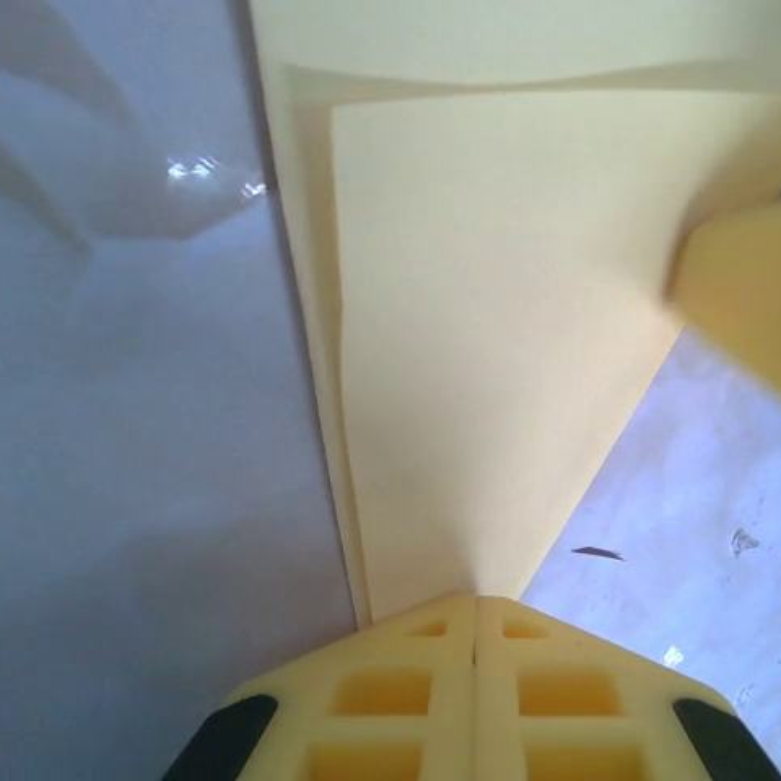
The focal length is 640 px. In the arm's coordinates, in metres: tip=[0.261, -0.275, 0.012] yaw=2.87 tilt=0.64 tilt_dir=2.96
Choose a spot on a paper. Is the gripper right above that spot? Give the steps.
Paper: pixel (482, 326)
Spot straight below the gripper: (467, 622)
Gap right in the picture ≈ 0.002 m
Gap up in the picture ≈ 0.045 m
Picture right, in the arm's axes = (cos(yaw), sin(yaw)) = (cos(2.87), sin(2.87)) = (-0.963, 0.268)
Picture up, in the arm's axes = (-sin(yaw), cos(yaw)) = (-0.268, -0.963)
Move = gap right × picture right + gap up × picture up = 0.002 × (-0.963, 0.268) + 0.045 × (-0.268, -0.963) = (-0.014, -0.043) m
Target = tip + move = (0.261, -0.275) + (-0.014, -0.043) = (0.247, -0.318) m
Length of the move = √((-0.014)² + (-0.043)²) = 0.045 m
Lined up (within 0.02 m)? 0.045 ≥ 0.02, so no
